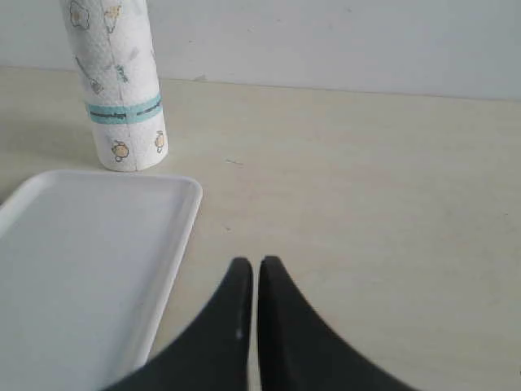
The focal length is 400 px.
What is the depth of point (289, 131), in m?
0.547
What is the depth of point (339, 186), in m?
0.443
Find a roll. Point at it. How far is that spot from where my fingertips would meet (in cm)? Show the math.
Where the fingertips would meet: pixel (257, 285), depth ~ 12.0 cm
Roll: pixel (117, 90), depth ~ 41.5 cm
Forward = object depth - fingertip depth = 41.5 - 12.0 = 29.5 cm
Right of the fingertips ~ -14.5 cm
Down from the fingertips ~ -12.3 cm
Straight-line distance = sqrt(forward**2 + right**2 + down**2) = sqrt(29.5**2 + (-14.5)**2 + (-12.3)**2) = 35.1 cm
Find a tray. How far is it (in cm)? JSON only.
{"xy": [175, 221], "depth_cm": 39.8}
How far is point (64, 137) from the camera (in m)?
0.539
